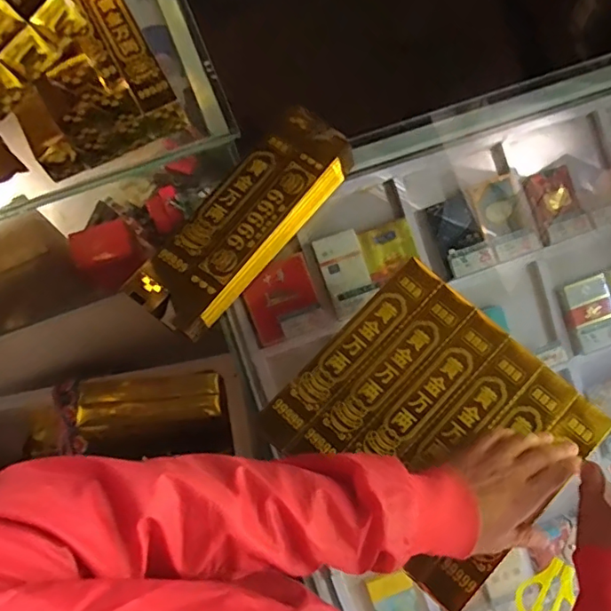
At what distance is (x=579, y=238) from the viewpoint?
26.25 inches

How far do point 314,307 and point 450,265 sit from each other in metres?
0.171

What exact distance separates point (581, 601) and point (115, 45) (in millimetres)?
739

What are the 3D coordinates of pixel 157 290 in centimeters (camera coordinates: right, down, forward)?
(-14.8, -1.1, 57.1)

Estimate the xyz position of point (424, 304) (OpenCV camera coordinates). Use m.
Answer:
(0.120, 0.001, 0.534)

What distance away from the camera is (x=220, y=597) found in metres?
0.284

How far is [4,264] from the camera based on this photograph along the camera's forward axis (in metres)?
0.815

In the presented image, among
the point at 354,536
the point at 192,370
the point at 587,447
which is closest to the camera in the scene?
the point at 354,536

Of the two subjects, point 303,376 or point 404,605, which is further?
point 404,605

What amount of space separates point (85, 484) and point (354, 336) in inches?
11.44

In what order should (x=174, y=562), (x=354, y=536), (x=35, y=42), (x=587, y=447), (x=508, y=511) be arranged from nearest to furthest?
1. (x=174, y=562)
2. (x=354, y=536)
3. (x=508, y=511)
4. (x=587, y=447)
5. (x=35, y=42)

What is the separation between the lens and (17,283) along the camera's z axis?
47.45 inches

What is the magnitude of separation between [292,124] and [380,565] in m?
0.481

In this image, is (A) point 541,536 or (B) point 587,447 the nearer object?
(A) point 541,536

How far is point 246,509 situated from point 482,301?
431 mm

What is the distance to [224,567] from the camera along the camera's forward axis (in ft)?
1.106

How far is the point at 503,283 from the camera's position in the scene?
65.4 cm

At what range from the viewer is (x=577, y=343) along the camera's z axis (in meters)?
0.639

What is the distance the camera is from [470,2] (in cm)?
150.3

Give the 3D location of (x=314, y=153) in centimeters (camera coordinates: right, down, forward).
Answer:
(1.3, -16.3, 62.5)

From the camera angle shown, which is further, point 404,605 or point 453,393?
point 404,605

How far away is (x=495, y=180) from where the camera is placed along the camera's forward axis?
2.193ft

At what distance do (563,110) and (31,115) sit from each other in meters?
0.627
